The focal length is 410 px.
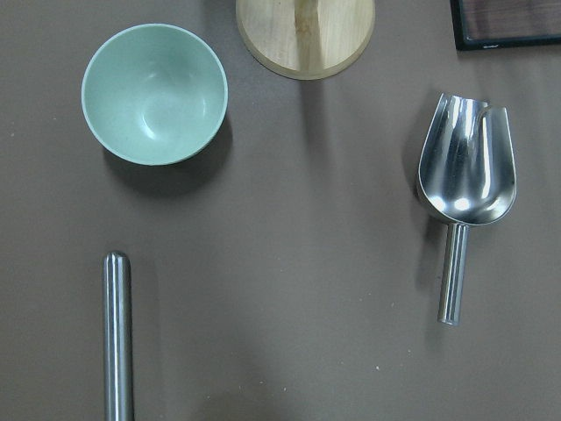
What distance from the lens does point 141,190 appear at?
0.424 m

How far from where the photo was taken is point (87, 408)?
0.405 metres

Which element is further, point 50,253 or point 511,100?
point 511,100

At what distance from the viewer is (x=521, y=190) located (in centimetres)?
43.5

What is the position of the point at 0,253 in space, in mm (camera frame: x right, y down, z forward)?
(-288, 46, 414)

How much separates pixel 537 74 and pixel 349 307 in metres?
0.330

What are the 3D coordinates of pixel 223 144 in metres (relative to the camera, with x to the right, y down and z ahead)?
(-0.061, -0.069, 0.430)

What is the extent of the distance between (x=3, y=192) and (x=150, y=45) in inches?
8.51

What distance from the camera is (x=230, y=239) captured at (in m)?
0.423

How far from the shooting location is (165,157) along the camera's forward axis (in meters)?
0.402

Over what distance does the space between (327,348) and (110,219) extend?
10.25 inches

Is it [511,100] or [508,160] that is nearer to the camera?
[508,160]

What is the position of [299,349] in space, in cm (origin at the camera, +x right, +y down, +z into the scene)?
(1.8, 14.4, 41.6)

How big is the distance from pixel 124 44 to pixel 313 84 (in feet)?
0.633

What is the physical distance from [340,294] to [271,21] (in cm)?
29.7

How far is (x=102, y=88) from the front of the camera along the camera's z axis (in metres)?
0.388

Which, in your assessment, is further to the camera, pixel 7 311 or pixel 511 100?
pixel 511 100

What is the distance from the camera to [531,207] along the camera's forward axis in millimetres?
434

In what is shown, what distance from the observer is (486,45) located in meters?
0.438

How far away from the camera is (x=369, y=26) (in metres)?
0.435

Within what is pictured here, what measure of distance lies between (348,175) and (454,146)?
11.2 cm
